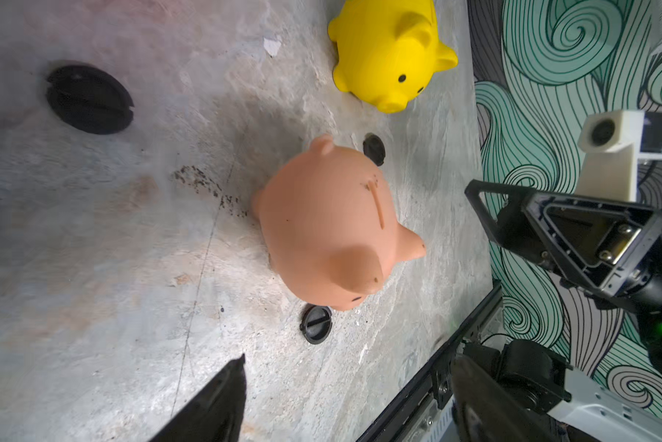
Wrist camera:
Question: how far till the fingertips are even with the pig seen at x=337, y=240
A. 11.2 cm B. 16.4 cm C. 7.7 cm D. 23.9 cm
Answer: C

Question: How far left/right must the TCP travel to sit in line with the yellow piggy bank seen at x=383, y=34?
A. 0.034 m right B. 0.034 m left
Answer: A

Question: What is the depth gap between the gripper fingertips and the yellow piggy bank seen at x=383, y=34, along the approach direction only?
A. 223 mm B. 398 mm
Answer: A

